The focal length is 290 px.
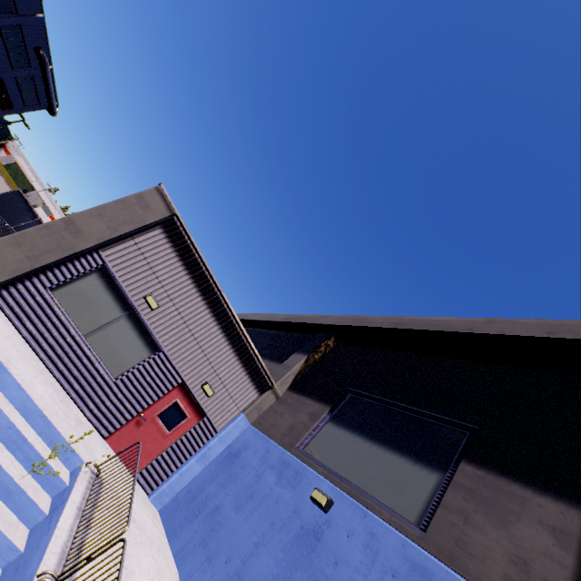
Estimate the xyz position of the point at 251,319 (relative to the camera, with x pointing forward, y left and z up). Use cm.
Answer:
(1889, 257, -186)

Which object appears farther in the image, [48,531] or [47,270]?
[47,270]

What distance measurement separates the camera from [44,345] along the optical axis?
7523 mm

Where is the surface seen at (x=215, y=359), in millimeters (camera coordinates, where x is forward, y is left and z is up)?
(10031, 2586, -2398)

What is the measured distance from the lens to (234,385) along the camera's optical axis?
10.4 meters

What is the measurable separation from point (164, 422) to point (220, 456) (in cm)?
214

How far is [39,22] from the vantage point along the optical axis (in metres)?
31.4

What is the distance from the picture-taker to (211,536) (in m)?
7.06

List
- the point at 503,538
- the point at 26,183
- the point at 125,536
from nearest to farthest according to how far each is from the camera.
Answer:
the point at 503,538, the point at 125,536, the point at 26,183

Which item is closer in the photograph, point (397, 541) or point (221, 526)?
point (397, 541)

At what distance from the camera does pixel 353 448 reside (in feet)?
25.0

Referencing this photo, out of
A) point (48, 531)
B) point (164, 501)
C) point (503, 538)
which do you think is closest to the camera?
point (48, 531)

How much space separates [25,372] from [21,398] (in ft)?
2.87

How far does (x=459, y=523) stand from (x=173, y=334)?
8358 mm

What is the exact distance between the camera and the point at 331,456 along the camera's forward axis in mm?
7730

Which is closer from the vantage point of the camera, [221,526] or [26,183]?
[221,526]

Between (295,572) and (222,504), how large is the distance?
2.95m

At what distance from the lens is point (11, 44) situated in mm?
32688

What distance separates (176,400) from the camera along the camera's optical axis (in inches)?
368

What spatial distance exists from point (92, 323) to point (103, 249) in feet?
7.04

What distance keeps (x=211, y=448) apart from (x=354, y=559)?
5.72 m

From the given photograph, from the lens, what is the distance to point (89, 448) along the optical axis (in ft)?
21.2

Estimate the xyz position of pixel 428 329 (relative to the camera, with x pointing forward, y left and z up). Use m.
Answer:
(8.90, -4.24, -1.21)
